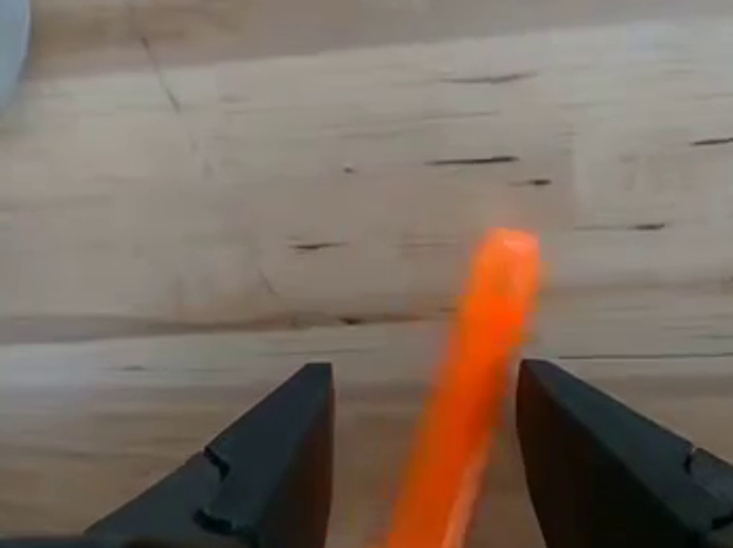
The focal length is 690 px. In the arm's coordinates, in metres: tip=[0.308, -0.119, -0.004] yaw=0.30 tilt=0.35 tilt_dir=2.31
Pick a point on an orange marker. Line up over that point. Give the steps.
Orange marker: pixel (459, 398)
Spot straight below the gripper: (438, 380)
Error right in the image ~ 0.004 m
Error up in the image ~ -0.002 m
Image right, in the arm's axes = (cos(yaw), sin(yaw)) = (cos(0.30), sin(0.30)) = (0.955, 0.296)
Image up, in the arm's axes = (-sin(yaw), cos(yaw)) = (-0.296, 0.955)
Move = error right * image right + error up * image up = 0.004 * (0.955, 0.296) + (-0.002) * (-0.296, 0.955) = (0.004, -0.001) m
Goal = tip + move = (0.308, -0.119) + (0.004, -0.001) = (0.312, -0.120) m
Length of the move = sqrt(0.004**2 + (-0.001)**2) = 0.004 m
Already lined up (within 0.02 m)? 0.004 < 0.02, so yes
